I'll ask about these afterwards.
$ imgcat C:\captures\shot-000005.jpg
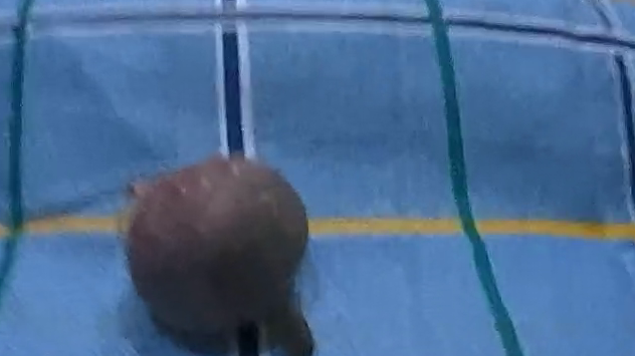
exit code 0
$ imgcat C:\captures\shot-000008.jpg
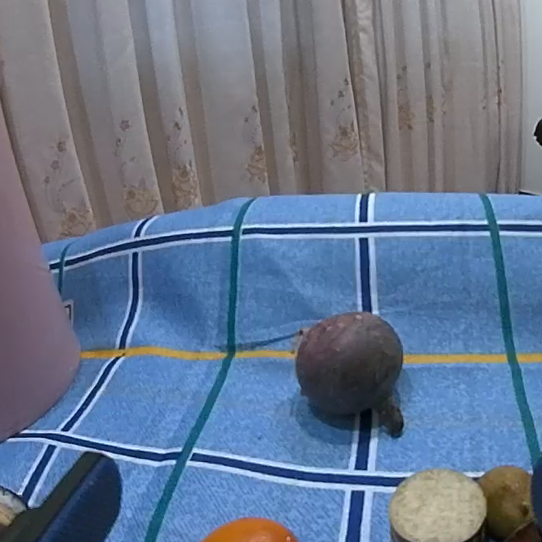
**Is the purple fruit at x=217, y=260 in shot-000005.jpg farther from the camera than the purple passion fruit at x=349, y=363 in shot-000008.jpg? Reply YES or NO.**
NO

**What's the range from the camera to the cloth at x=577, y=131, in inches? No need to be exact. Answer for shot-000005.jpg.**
9

